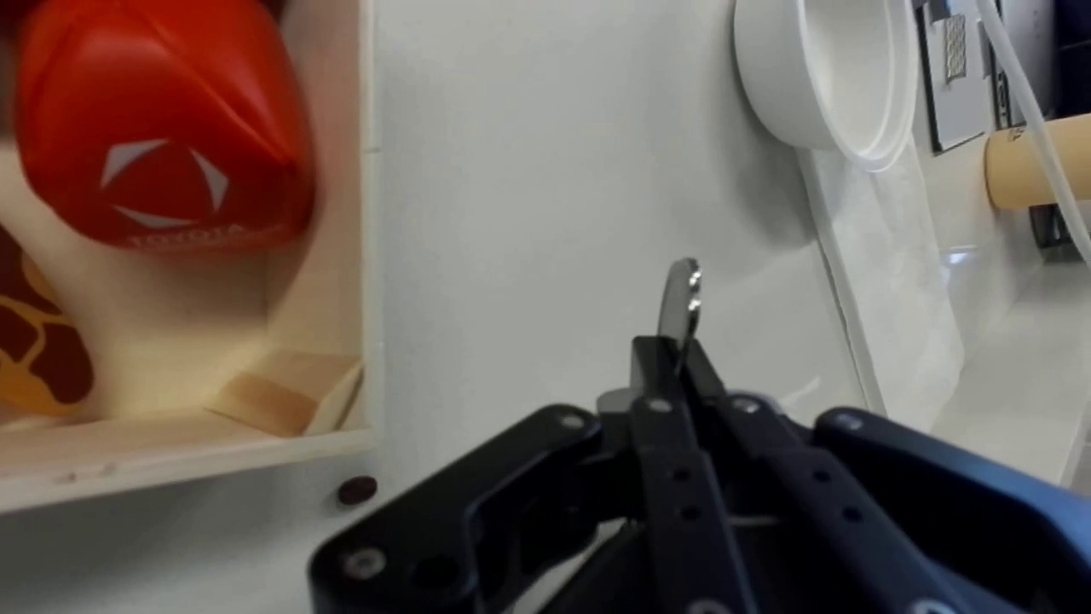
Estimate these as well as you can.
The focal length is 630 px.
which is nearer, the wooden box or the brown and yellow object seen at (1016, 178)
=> The wooden box
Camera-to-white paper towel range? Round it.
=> ~46 cm
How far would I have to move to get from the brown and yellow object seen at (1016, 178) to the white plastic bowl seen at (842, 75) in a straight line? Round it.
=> ~44 cm
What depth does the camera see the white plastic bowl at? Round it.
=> ~40 cm
